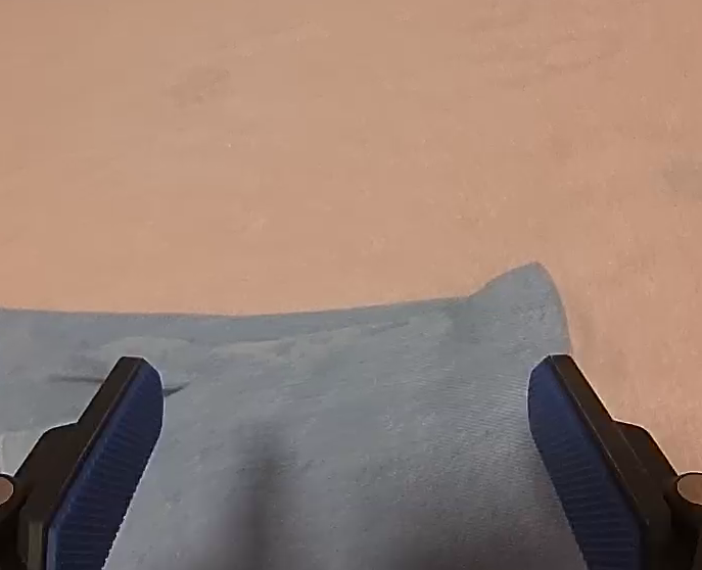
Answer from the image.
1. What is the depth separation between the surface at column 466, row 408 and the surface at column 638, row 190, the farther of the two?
about 3.0 cm
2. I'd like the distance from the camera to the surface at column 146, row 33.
about 33.4 cm
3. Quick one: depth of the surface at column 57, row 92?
about 32.5 cm
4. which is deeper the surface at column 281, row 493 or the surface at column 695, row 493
the surface at column 281, row 493
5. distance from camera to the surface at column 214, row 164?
about 25.7 cm
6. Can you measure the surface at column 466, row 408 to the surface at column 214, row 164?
about 15.0 cm
